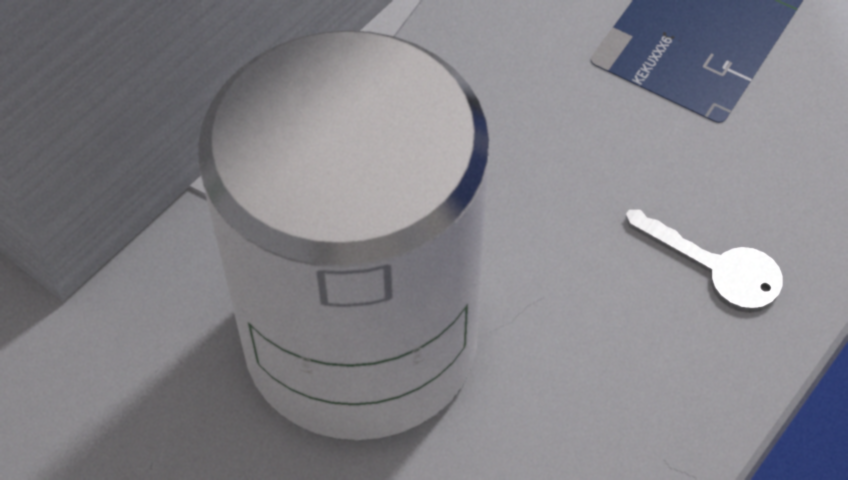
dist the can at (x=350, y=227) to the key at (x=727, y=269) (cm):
16.6
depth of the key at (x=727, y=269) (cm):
44.9
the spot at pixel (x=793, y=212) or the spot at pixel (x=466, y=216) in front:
spot at pixel (x=466, y=216)
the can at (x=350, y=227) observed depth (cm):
33.2
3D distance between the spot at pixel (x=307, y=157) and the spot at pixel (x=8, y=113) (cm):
8.9
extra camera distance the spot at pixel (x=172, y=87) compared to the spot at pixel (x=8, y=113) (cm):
5.7
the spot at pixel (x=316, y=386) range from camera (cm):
38.9
